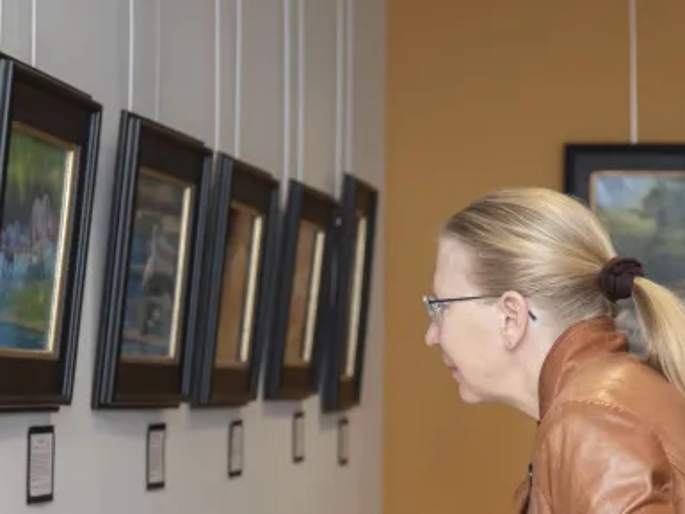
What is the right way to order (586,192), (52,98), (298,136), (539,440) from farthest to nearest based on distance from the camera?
(586,192) → (298,136) → (52,98) → (539,440)

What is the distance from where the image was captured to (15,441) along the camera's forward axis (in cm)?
497

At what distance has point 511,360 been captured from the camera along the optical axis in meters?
3.39

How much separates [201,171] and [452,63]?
11.3 ft

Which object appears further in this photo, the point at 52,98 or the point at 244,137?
the point at 244,137

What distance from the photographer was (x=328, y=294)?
828cm

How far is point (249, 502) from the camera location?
734 centimetres

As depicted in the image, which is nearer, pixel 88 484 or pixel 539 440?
pixel 539 440

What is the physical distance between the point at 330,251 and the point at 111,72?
107 inches

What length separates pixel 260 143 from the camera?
24.0ft

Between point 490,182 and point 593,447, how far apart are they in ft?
21.4

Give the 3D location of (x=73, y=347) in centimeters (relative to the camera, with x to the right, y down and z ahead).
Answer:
(-59, 20, 522)

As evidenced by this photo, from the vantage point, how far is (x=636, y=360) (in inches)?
128

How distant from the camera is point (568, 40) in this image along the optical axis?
952 centimetres

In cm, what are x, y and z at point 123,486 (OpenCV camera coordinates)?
(-55, 58, 594)

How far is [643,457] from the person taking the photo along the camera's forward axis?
3036 millimetres

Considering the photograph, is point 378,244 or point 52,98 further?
point 378,244

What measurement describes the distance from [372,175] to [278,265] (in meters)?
1.96

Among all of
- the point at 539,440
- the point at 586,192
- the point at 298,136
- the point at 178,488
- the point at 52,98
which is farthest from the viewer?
the point at 586,192

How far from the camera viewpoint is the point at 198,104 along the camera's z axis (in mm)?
6498

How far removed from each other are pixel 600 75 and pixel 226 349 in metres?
3.17

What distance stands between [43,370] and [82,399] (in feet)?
1.74

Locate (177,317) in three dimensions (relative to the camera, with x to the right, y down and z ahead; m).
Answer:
(-0.44, 0.16, 6.22)
